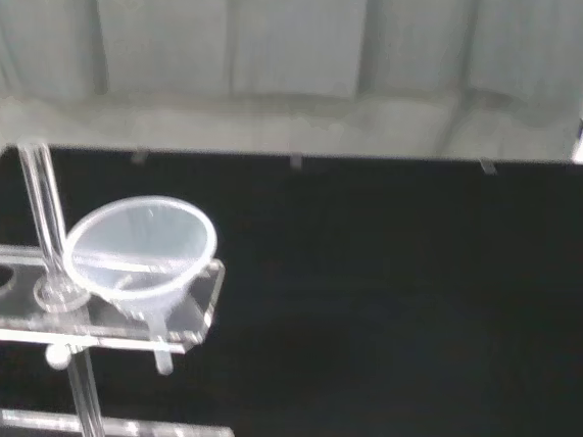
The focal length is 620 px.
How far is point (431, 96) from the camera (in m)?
1.25
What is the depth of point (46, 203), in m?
0.40
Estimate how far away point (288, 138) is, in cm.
128.9
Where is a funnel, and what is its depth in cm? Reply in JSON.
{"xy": [138, 250], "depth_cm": 41.0}
